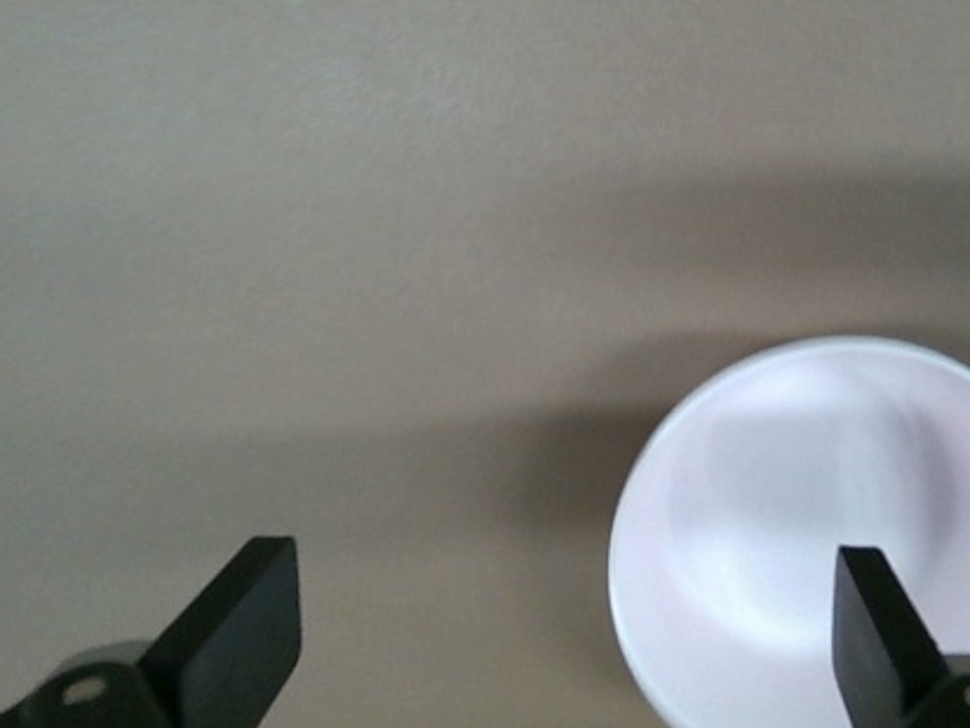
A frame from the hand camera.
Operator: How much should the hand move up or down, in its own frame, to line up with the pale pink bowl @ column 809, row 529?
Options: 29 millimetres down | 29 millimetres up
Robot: 29 millimetres down
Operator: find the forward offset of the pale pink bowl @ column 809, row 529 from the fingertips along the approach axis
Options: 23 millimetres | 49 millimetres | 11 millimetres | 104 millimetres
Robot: 104 millimetres
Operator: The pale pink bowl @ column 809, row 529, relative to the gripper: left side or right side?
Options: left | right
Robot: right
